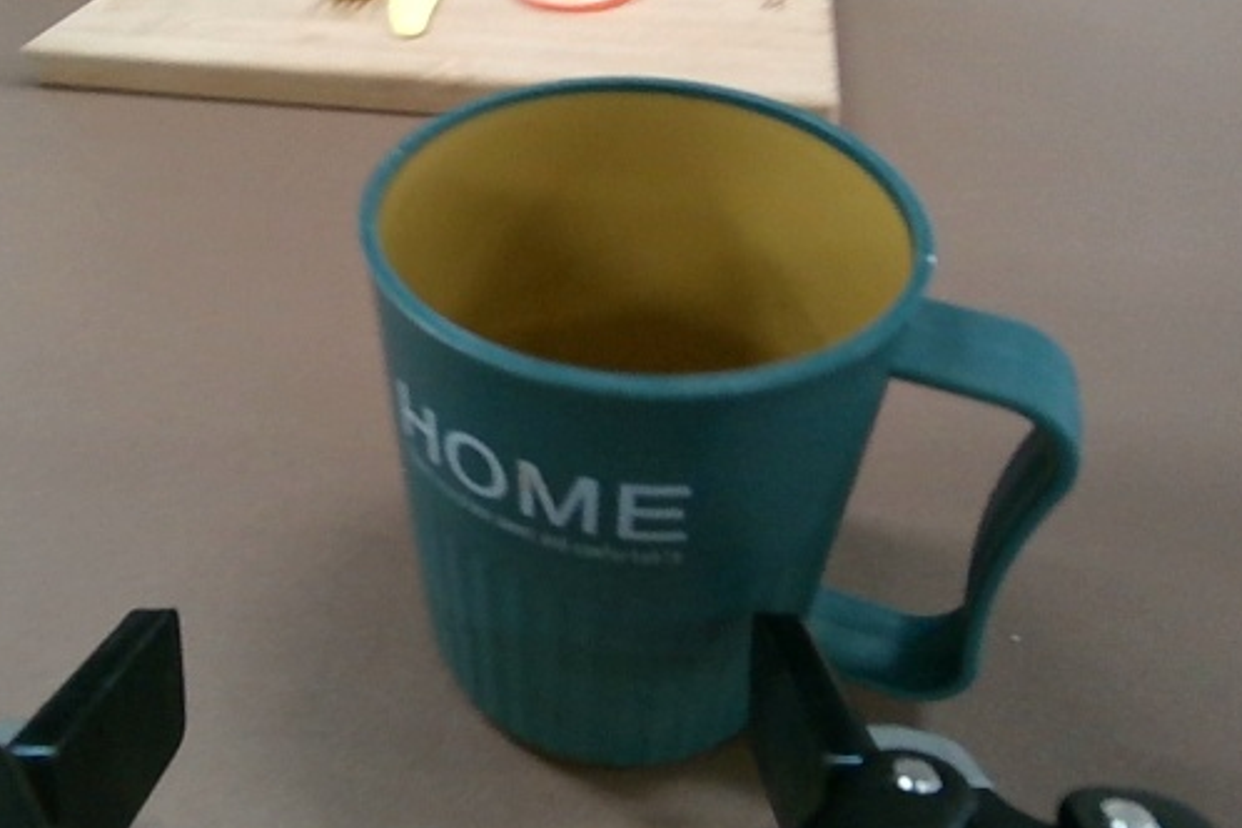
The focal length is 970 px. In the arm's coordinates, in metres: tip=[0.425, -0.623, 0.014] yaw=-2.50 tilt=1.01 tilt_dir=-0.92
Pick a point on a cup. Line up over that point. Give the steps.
Cup: at (654, 305)
Where the gripper would land: (465, 667)
Gap right in the image ≈ 0.037 m
Gap up in the image ≈ 0.057 m
Image right, in the arm's axes = (cos(yaw), sin(yaw)) = (cos(-2.50), sin(-2.50)) = (-0.801, -0.598)
Image up, in the arm's axes = (-sin(yaw), cos(yaw)) = (0.598, -0.801)
Move = gap right × image right + gap up × image up = 0.037 × (-0.801, -0.598) + 0.057 × (0.598, -0.801) = (0.004, -0.068) m
New position = tip + move = (0.425, -0.623) + (0.004, -0.068) = (0.429, -0.691) m
Distance to move = √(0.004² + (-0.068)²) = 0.068 m
Already lined up (within 0.02 m)? 0.068 ≥ 0.02, so no
